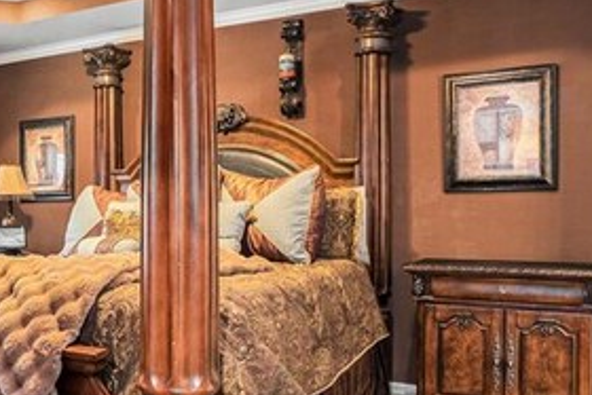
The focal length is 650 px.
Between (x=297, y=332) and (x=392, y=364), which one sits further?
(x=392, y=364)

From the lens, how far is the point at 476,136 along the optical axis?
406 cm

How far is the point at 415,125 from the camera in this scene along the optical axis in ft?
13.8

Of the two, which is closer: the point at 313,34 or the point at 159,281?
the point at 159,281

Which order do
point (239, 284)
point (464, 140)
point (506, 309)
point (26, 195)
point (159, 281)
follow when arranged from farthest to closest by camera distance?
point (26, 195)
point (464, 140)
point (506, 309)
point (239, 284)
point (159, 281)

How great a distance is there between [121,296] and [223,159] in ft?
8.14

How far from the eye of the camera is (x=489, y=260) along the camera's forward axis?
3951 mm

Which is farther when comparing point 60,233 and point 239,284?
point 60,233

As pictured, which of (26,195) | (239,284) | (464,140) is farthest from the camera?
(26,195)

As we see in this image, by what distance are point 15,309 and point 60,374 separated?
27 centimetres

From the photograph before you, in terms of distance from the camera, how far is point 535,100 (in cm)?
397

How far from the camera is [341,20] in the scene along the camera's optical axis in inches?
172

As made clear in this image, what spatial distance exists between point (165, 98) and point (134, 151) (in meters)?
3.20

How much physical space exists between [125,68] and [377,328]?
8.98ft

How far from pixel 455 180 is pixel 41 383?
112 inches

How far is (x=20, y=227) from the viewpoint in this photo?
203 inches

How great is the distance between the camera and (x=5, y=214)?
5.34 metres

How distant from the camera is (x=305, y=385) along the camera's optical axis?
8.05 feet

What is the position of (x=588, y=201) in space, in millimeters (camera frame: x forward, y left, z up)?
(3874, -1539, -37)

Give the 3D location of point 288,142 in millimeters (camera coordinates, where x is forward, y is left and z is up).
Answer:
(4330, 72, 352)

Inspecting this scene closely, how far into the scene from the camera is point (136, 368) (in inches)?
78.0

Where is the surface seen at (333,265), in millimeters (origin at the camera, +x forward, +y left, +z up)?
(3538, -177, -365)

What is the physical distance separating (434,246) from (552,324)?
93cm
